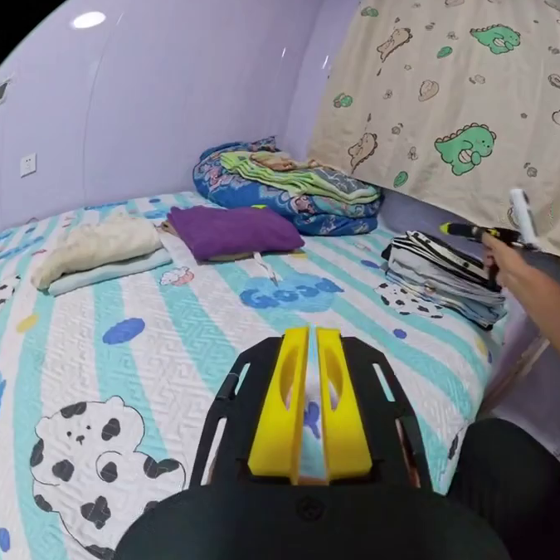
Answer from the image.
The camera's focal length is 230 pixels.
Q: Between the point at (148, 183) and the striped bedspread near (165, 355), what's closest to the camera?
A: striped bedspread near (165, 355)
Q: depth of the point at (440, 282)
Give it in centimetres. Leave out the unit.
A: 63
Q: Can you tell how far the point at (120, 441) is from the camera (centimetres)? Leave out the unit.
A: 21
